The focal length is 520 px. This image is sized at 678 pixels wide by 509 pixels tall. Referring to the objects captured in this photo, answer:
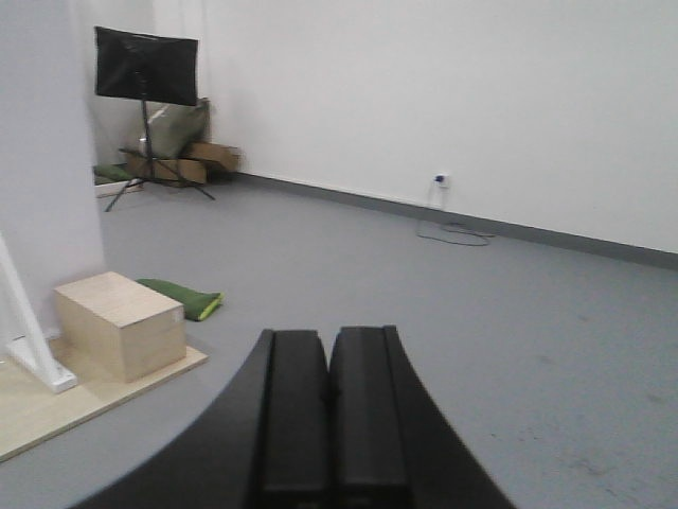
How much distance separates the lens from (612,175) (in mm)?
2992

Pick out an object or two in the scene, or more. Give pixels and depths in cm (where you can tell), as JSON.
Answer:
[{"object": "wooden box", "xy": [121, 321], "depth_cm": 162.6}, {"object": "green cushion", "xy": [182, 296]}]

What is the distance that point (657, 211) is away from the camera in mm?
2923

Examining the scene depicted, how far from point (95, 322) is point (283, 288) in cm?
103.3

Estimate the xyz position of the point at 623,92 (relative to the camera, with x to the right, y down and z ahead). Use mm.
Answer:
(1594, -748, 2838)

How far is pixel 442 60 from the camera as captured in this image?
11.097 feet

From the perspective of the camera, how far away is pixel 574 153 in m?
3.066

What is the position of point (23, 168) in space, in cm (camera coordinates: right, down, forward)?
(-95.0, -19.8, 164.5)

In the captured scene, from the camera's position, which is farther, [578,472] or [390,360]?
[578,472]

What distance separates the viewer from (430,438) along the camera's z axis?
3.42 inches

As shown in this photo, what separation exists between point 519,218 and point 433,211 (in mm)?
587

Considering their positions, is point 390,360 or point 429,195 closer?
point 390,360

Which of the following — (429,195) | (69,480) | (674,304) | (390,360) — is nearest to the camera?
(390,360)

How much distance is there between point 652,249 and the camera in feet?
9.780

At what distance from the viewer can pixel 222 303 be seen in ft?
7.769

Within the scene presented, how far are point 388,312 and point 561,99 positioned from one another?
168.8 cm

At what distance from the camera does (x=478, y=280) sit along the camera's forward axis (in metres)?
2.735

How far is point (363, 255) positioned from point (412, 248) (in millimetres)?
333
